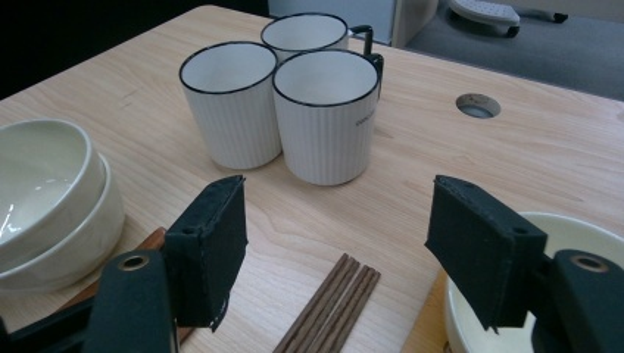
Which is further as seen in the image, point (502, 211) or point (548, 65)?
point (548, 65)

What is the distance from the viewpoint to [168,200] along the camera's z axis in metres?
0.302

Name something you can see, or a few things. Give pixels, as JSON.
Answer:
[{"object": "bowl", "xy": [470, 315]}]

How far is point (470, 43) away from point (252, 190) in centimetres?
172.1

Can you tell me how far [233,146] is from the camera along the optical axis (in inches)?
11.51

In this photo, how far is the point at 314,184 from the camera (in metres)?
0.306

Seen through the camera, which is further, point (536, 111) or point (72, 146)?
point (536, 111)

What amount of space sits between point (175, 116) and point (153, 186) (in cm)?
11.2

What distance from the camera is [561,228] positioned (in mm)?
189

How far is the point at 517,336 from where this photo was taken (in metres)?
0.208

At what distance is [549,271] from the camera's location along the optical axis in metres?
0.064

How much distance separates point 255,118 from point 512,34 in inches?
74.05

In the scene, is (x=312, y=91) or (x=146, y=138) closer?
(x=312, y=91)

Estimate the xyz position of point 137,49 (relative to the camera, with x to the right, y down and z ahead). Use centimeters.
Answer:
(-28.4, -20.8, 52.0)

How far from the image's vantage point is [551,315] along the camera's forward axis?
63 mm

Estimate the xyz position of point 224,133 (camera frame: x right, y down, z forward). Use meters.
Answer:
(-0.076, -0.038, 0.280)

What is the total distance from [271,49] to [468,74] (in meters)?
0.275

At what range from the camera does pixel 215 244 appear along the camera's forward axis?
7.3 cm
